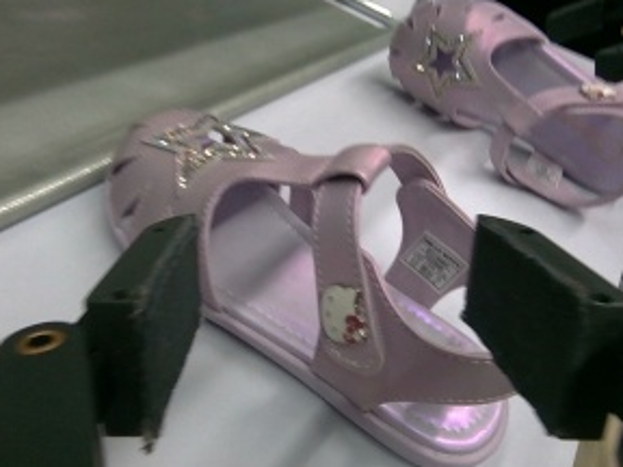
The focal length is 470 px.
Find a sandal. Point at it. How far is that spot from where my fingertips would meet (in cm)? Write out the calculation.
Where the fingertips would meet: at (334, 247), depth ≈ 11.4 cm
Sandal: at (340, 321), depth ≈ 13.0 cm
Forward = object depth - fingertip depth = 13.0 - 11.4 = 1.6 cm
Right of the fingertips ≈ 0.3 cm
Down from the fingertips ≈ 2.1 cm
Straight-line distance = sqrt(forward^2 + right^2 + down^2) = sqrt(1.6^2 + 0.3^2 + 2.1^2) = 2.7 cm
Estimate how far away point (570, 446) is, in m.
0.170
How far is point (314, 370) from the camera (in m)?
0.153
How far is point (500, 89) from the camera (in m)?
0.259
